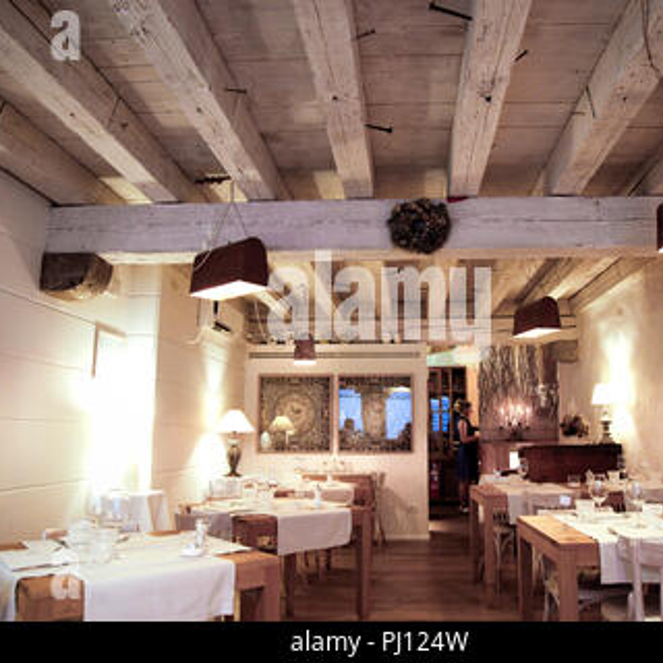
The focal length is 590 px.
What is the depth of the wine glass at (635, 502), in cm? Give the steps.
Edge pixels: (632, 479), (638, 520)
Physical size ≈ 27.9 cm
Apparent size = √((638 − 632)² + (520 − 479)²) = 41 px
Depth = focal length × physical size ÷ apparent size = 590 × 27.9 ÷ 41 = 401.5 cm
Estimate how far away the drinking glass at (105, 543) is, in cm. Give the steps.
Edge pixels: (103, 527), (103, 562)
Physical size ≈ 15.1 cm
Apparent size = 562 − 527 = 35 px
Depth = focal length × physical size ÷ apparent size = 590 × 15.1 ÷ 35 = 254.5 cm
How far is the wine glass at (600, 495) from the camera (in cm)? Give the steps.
Edge pixels: (598, 475), (606, 513)
Physical size ≈ 27.2 cm
Apparent size = √((606 − 598)² + (513 − 475)²) = 39 px
Depth = focal length × physical size ÷ apparent size = 590 × 27.2 ÷ 39 = 411.5 cm
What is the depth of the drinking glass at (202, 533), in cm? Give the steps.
Edge pixels: (202, 517), (201, 549)
Physical size ≈ 14.8 cm
Apparent size = √((202 − 201)² + (549 − 517)²) = 32 px
Depth = focal length × physical size ÷ apparent size = 590 × 14.8 ÷ 32 = 272.9 cm
